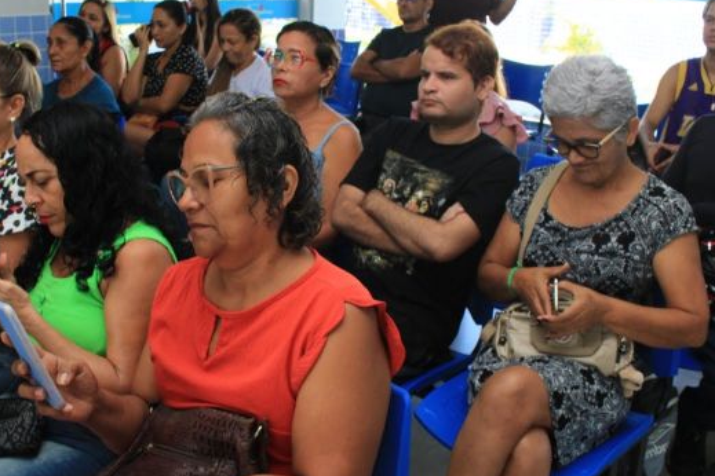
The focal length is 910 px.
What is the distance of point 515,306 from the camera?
2.42 meters

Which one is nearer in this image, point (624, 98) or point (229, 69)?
point (624, 98)

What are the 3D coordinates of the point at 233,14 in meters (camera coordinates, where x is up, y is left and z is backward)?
(1.21, 0.67, -4.95)

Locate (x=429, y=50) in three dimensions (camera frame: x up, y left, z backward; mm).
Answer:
(541, -205, -2652)

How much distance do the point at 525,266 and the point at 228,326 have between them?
1.09 m

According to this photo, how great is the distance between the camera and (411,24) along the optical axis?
5469 millimetres

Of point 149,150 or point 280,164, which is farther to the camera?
point 149,150

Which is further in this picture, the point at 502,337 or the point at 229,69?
the point at 229,69

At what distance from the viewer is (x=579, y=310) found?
7.19 feet

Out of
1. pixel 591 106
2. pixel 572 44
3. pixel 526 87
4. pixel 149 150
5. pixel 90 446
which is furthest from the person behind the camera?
pixel 572 44

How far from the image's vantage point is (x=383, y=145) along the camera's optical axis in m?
2.76

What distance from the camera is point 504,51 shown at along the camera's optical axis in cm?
783

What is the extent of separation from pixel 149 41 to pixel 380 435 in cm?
538

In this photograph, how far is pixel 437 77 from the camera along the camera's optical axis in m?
2.59

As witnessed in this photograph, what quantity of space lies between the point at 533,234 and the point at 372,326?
3.32ft

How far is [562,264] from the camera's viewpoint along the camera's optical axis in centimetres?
232

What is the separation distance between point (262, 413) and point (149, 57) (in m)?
4.18

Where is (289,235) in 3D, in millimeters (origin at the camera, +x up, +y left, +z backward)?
(4, 122, -1639)

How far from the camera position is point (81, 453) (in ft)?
6.12

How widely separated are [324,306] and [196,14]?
18.5ft

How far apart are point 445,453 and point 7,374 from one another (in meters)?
1.52

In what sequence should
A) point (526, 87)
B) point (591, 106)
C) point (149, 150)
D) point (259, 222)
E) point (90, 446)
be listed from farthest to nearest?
point (526, 87) > point (149, 150) > point (591, 106) > point (90, 446) > point (259, 222)

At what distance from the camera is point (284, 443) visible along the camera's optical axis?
4.96ft
